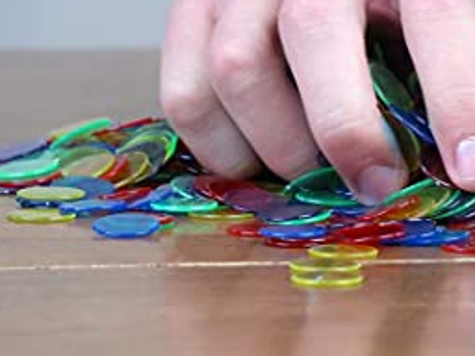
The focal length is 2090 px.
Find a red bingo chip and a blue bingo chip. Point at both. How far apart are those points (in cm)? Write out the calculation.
Red bingo chip: pixel (368, 232), depth ≈ 57.6 cm
Blue bingo chip: pixel (127, 225), depth ≈ 59.0 cm
Offset across the image ≈ 6.9 cm
Depth offset = 59.0 - 57.6 = 1.4 cm
Straight-line distance = √(offset across the image² + depth offset²) = √(6.9² + 1.4²) = 7.0 cm
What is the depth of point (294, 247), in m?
0.573
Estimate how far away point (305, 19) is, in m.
0.617
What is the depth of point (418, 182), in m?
0.617
